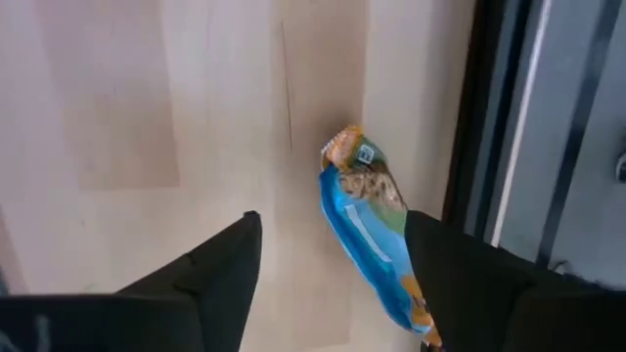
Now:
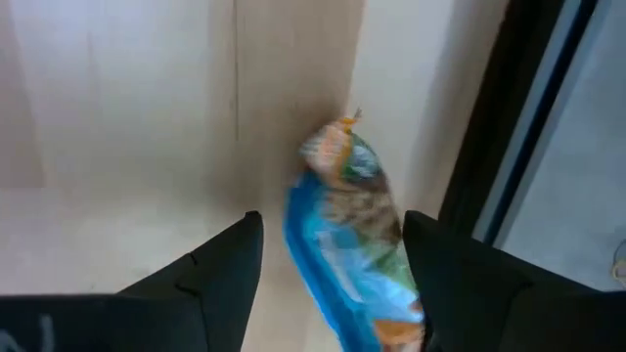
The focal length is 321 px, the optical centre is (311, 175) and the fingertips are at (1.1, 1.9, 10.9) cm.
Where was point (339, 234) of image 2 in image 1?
[360, 206]
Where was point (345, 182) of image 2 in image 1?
[354, 168]
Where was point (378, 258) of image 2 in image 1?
[391, 222]
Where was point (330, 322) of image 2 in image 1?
[370, 280]
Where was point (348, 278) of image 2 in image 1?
[375, 242]
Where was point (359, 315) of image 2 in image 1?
[391, 273]
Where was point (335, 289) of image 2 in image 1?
[368, 253]
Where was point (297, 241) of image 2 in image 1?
[335, 211]
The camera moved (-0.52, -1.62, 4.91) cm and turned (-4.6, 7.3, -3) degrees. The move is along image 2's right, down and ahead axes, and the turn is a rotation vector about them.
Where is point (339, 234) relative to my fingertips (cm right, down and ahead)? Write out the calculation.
Match in image 1: (360, 206)
Lens distortion: small
Corrected for the turn = (360, 206) rotated by (4.6, -7.3, 3) degrees = (318, 181)
Parallax in y = 181 − 234 = -53 px
Pixels from centre = 181 − 175 = 6 px
Depth = (focal length × move down − pixels from centre × move ahead) ÷ parallax = (321 × (-1.62) − 6 × 4.91) ÷ (-53) = (-520.02 − 29.46) ÷ (-53) = -549.48 ÷ (-53) = 10.4 cm
Right of the camera = (x − centre x) × depth ÷ focal length = (339 − 311) × 10.4 ÷ 321 = 0.9 cm
Down from the camera = (y − centre y) × depth ÷ focal length = (234 − 175) × 10.4 ÷ 321 = 1.9 cm
Offset = (right, down, depth) − fingertips = (0.9, 1.9, 10.4) − (1.1, 1.9, 10.9) = (-0.2, 0.0, -0.5) cm
Between the fingers? yes
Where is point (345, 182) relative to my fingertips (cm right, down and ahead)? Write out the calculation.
Match in image 1: (354, 168)
Lens distortion: small
Corrected for the turn = (354, 168) rotated by (4.6, -7.3, 3) degrees = (314, 143)
Parallax in y = 143 − 182 = -39 px
Pixels from centre = 143 − 175 = -32 px
Depth = (focal length × move down − pixels from centre × move ahead) ÷ parallax = (321 × (-1.62) − (-32) × 4.91) ÷ (-39) = (-520.02 − (-157.12)) ÷ (-39) = -362.9 ÷ (-39) = 9.3 cm
Right of the camera = (x − centre x) × depth ÷ focal length = (345 − 311) × 9.3 ÷ 321 = 1.0 cm
Down from the camera = (y − centre y) × depth ÷ focal length = (182 − 175) × 9.3 ÷ 321 = 0.2 cm
Offset = (right, down, depth) − fingertips = (1.0, 0.2, 9.3) − (1.1, 1.9, 10.9) = (-0.1, -1.7, -1.6) cm
Between the fingers? no
